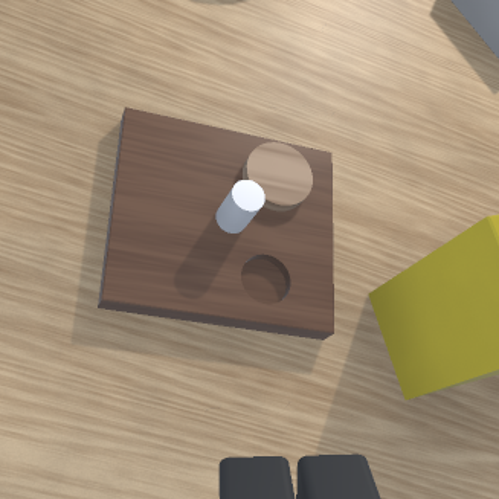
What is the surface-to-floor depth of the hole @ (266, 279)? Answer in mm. 6
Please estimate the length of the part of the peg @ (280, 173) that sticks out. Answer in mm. 6
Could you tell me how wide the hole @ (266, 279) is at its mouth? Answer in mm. 23
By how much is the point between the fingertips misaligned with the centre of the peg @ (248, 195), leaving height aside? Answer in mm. 137
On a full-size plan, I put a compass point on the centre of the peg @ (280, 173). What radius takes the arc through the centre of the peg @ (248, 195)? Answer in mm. 32
